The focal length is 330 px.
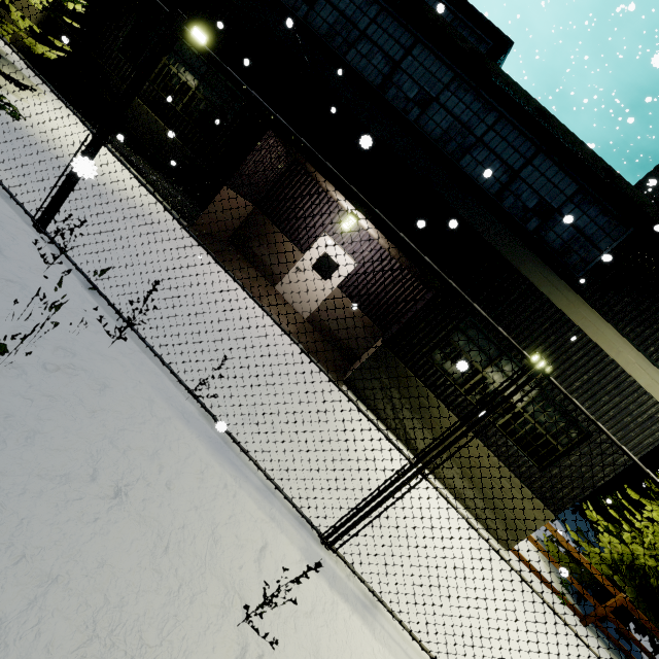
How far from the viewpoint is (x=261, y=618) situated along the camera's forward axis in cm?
239

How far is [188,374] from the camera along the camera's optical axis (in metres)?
4.31

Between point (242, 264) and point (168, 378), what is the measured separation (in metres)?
6.95

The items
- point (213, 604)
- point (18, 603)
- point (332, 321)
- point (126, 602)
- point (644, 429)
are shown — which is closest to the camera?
point (18, 603)

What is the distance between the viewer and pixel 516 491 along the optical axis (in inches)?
325

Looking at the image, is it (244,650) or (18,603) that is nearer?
(18,603)

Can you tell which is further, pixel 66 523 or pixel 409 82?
pixel 409 82

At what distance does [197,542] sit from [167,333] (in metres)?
2.82

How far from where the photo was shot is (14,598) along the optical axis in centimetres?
177

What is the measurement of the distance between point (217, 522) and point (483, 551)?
694cm

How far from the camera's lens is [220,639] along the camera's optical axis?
2.34 metres

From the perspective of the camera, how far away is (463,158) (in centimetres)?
790

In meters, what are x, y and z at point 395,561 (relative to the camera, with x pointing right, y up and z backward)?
(0.92, -3.23, -4.59)

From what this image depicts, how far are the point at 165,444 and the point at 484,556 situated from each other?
736cm

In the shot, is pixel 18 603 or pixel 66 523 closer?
pixel 18 603

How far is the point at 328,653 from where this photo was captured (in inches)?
112

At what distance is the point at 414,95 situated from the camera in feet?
26.2

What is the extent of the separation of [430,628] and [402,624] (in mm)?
730

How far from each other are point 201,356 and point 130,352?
43.8 inches

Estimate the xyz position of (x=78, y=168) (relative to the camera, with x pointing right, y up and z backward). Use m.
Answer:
(-1.22, 0.79, -1.61)

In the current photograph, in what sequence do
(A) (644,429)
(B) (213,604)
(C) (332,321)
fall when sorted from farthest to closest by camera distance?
(C) (332,321), (A) (644,429), (B) (213,604)

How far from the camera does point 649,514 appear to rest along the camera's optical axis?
31.6ft

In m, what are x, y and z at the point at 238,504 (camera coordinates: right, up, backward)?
(-0.93, -1.77, -3.35)
